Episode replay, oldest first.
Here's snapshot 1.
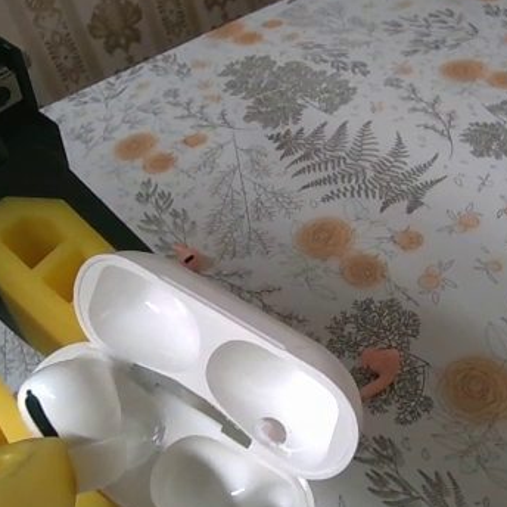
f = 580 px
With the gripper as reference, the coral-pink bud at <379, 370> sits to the right.
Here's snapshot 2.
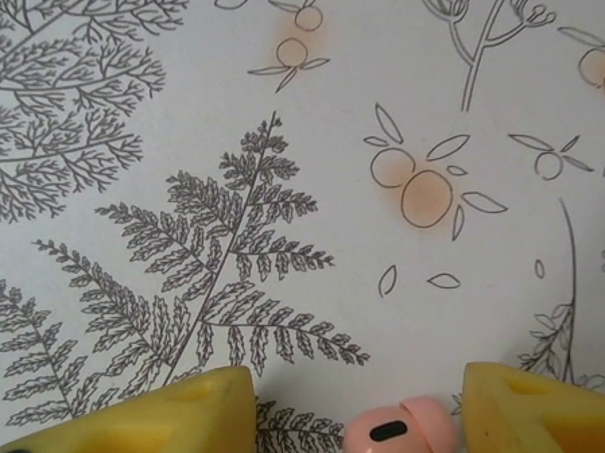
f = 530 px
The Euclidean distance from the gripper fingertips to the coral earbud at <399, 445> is 15mm.
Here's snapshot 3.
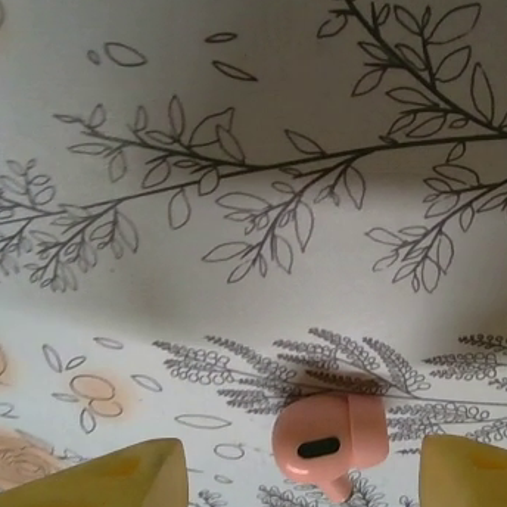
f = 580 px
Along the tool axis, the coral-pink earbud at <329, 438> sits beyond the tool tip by 8mm.
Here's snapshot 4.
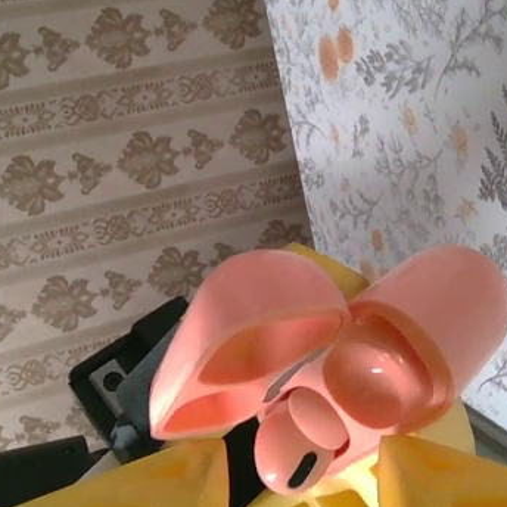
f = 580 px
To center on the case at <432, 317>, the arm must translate right.
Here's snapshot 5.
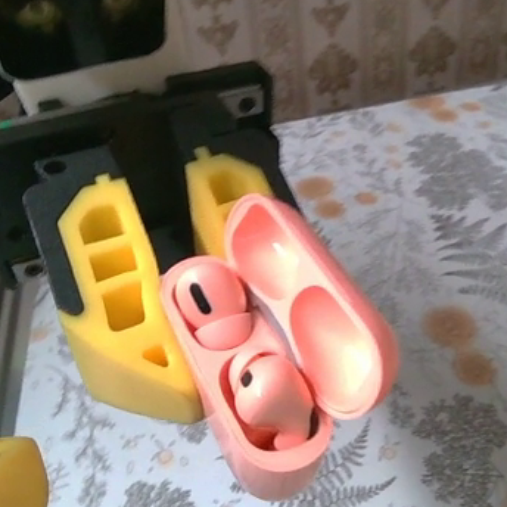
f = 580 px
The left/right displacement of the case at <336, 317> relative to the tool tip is 8mm to the right.
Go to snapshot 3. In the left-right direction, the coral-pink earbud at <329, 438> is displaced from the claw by 5mm to the right.
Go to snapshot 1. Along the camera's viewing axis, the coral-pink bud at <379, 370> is 314mm out.
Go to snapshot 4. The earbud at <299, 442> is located 11mm from the end effector's fingertips.
